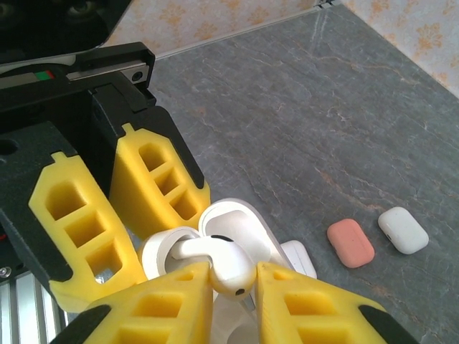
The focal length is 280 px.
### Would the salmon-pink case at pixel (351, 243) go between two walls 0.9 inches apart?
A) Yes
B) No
B) No

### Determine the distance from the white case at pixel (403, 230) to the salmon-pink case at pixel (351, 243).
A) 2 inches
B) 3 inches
B) 3 inches

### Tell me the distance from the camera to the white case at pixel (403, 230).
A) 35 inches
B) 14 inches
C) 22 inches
B) 14 inches

